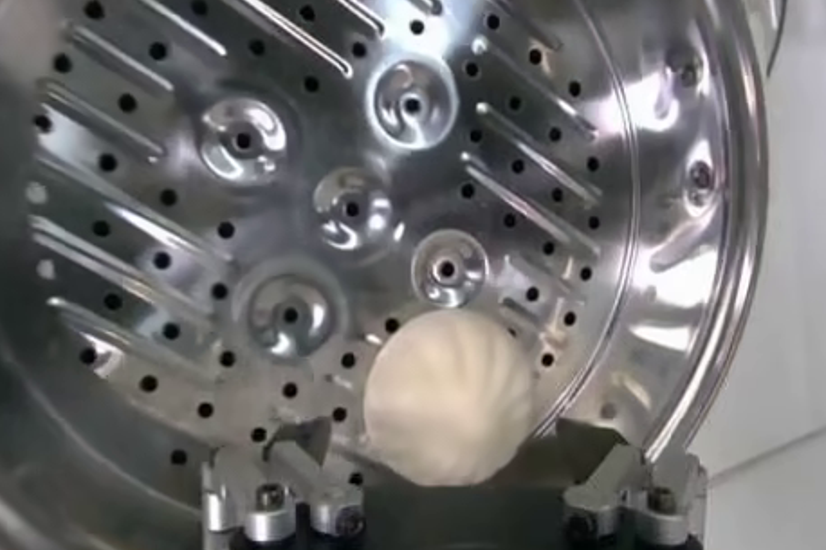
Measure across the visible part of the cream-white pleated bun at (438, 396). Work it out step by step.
Actual size ~ 6.9 cm
Opposite edges: (365, 396), (531, 396)
Size in the image = 531 - 365 = 166 px
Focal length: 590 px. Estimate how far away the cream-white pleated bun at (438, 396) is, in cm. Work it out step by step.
Distance from the camera = focal length * actual size / size in the image = 590 * 6.9 / 166 = 24.5 cm
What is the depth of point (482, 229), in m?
0.273
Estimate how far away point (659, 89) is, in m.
0.262
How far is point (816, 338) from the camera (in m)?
0.563
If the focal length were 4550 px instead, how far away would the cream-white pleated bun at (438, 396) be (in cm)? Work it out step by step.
Distance from the camera = focal length * actual size / size in the image = 4550 * 6.9 / 166 = 189.1 cm
